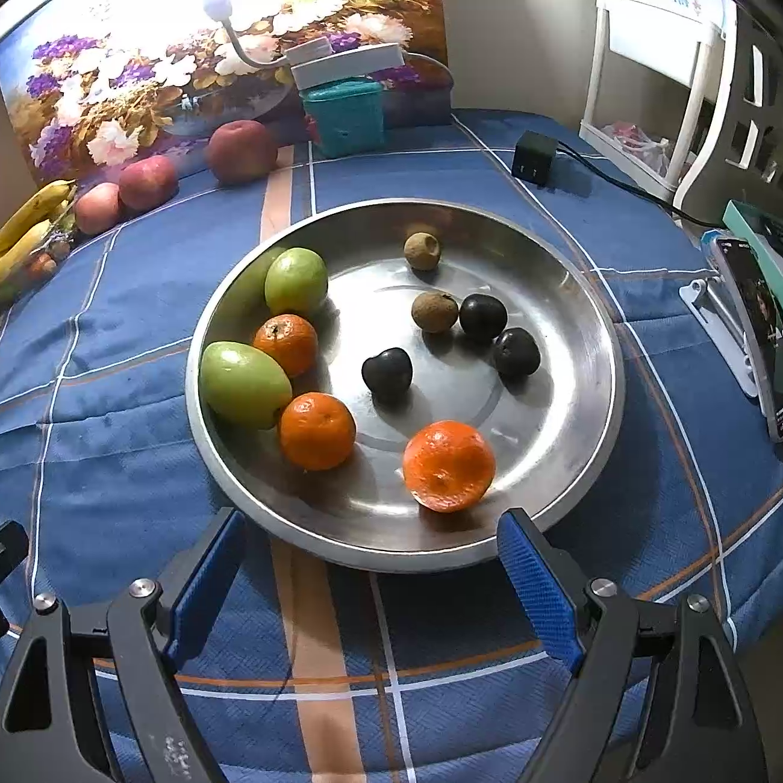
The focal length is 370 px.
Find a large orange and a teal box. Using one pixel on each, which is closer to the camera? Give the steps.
Large orange: at (449, 463), depth: about 14.3 cm
Teal box: at (346, 109), depth: about 28.1 cm
Compare the depths: 14.3 < 28.1
Closer: large orange
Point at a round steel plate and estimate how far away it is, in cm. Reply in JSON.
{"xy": [550, 427], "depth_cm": 17.7}
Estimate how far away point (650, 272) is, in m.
0.225
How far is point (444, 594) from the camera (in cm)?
14.8
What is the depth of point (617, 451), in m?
0.168
